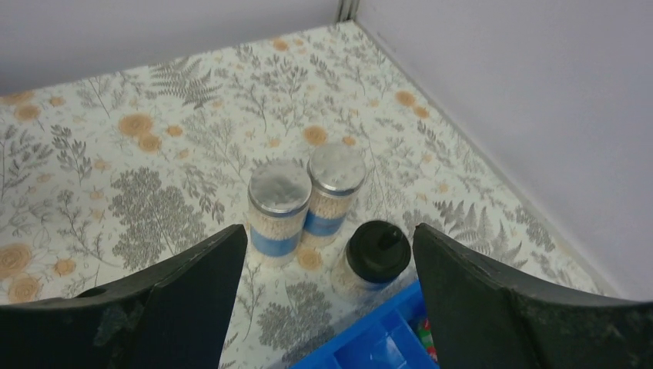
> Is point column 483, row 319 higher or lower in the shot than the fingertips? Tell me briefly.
Point column 483, row 319 is lower in the shot.
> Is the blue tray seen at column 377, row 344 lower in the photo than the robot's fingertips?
Yes.
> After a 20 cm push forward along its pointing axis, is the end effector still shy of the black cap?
no
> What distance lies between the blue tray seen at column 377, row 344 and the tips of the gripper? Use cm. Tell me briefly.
About 28.7 cm.
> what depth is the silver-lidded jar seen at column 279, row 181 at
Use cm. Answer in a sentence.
I'd estimate 30.2 cm.
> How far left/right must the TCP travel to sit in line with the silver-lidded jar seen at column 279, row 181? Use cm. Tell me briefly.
About 4.4 cm to the left.
